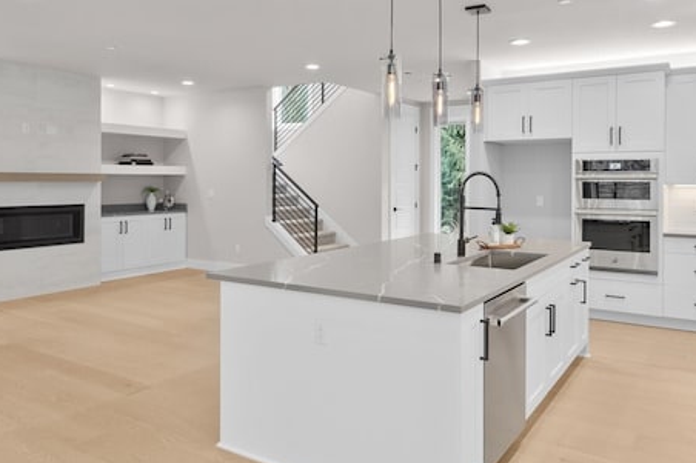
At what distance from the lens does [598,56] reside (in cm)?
582

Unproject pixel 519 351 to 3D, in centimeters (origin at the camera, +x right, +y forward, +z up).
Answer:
(85, 282, -59)

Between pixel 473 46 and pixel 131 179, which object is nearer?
pixel 473 46

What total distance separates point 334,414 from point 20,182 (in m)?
5.89

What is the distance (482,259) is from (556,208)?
9.69 ft

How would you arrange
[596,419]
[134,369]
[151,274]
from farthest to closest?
[151,274] → [134,369] → [596,419]

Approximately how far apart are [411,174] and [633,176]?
4.15 metres

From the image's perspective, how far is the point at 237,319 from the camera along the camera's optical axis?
2918mm

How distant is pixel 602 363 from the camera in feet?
14.1

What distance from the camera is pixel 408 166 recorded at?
29.6 ft

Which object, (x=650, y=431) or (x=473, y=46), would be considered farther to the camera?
(x=473, y=46)

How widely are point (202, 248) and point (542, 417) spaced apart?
669cm

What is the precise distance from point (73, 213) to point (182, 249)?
6.33 feet

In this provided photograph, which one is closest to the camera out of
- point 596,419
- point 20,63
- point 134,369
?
point 596,419

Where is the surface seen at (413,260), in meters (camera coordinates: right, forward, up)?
(0.38, 3.33, -0.17)

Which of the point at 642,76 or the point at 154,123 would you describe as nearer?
the point at 642,76

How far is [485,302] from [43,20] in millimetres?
4552

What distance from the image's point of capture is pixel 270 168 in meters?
8.37

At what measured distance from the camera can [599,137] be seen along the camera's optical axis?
551 centimetres

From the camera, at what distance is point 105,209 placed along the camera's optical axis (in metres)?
8.66

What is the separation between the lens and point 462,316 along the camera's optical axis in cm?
223

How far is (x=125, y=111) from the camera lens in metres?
9.06

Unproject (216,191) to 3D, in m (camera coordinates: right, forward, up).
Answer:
(-1.98, 8.88, 0.61)
